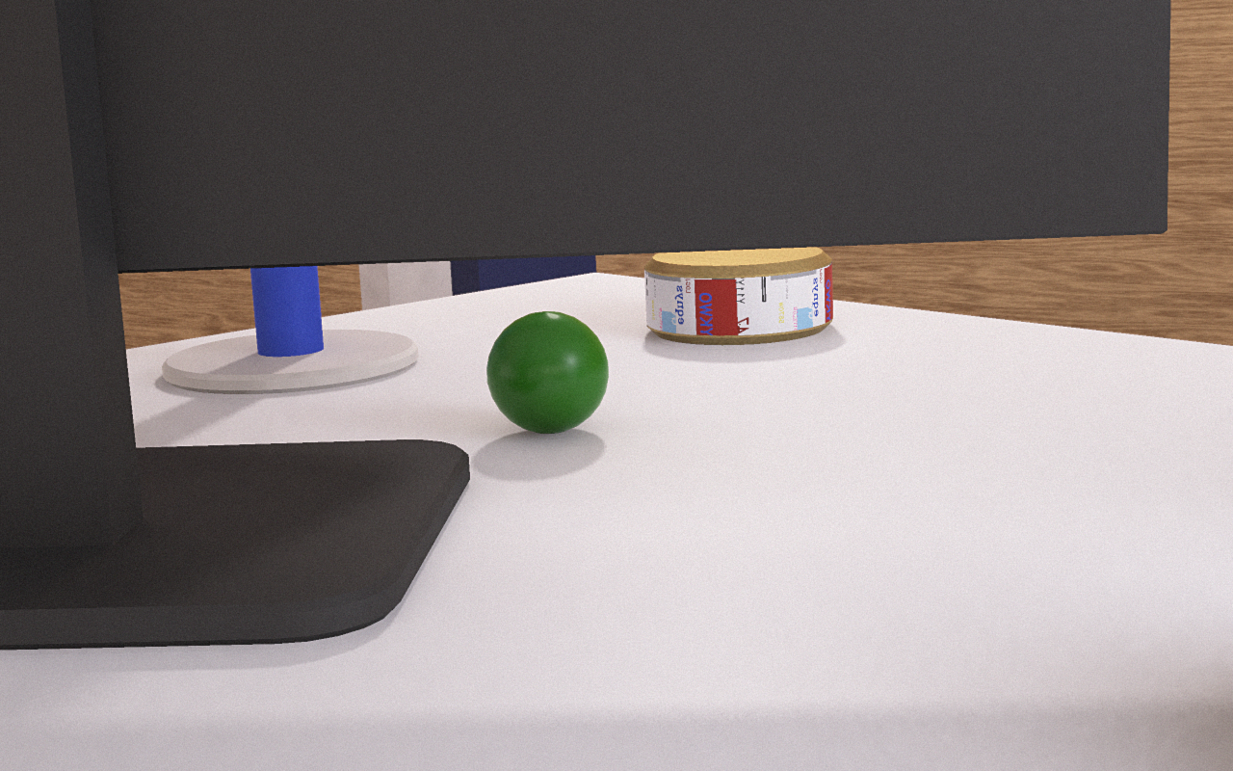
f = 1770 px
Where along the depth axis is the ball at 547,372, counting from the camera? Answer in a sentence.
The range from the camera to the ball at 547,372 is 59.9 centimetres.
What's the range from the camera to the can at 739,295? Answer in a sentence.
The can at 739,295 has a depth from the camera of 76.5 centimetres.
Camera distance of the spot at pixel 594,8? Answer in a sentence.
The estimated depth of the spot at pixel 594,8 from the camera is 46.2 centimetres.
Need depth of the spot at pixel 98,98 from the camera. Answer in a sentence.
Measured from the camera, the spot at pixel 98,98 is 47.3 centimetres away.
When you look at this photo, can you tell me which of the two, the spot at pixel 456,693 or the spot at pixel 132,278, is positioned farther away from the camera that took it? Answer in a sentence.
Comparing the spot at pixel 132,278 and the spot at pixel 456,693, the more distant object is the spot at pixel 132,278.
